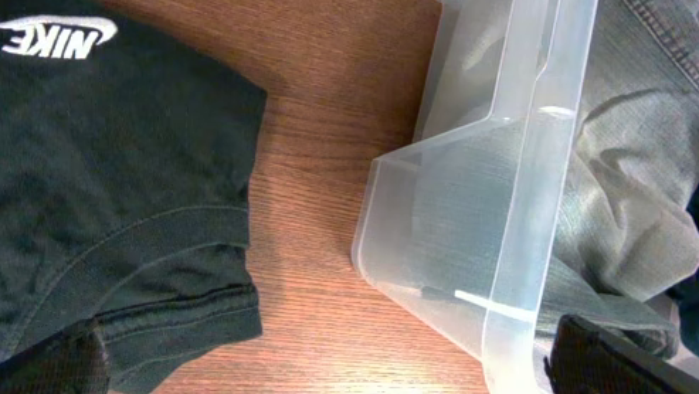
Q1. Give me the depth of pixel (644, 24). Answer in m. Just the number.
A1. 0.264

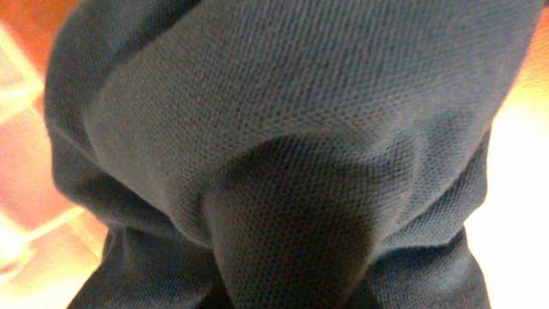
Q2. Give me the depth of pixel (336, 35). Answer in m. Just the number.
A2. 0.062

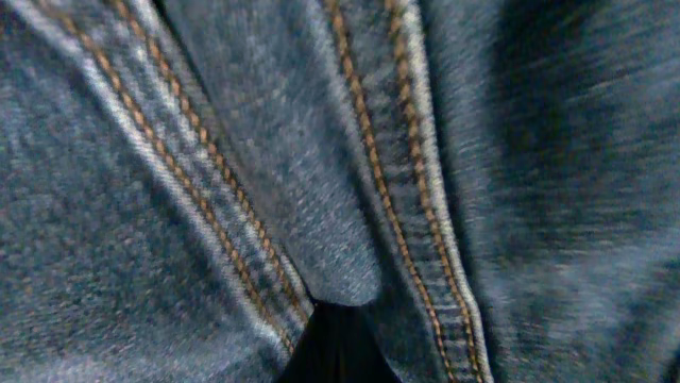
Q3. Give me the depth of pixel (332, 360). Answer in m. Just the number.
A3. 0.063

